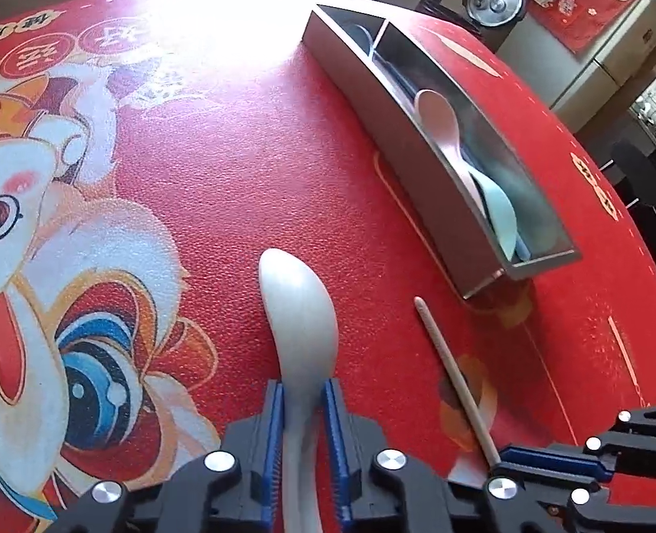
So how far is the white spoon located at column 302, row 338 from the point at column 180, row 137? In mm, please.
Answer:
137 mm
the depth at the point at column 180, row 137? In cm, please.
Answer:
18.4 cm
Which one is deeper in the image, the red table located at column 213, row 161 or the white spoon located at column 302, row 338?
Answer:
The red table
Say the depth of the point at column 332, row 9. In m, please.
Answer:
0.275 m
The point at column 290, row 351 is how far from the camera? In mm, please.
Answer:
122 mm
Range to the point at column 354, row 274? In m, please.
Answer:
0.177 m
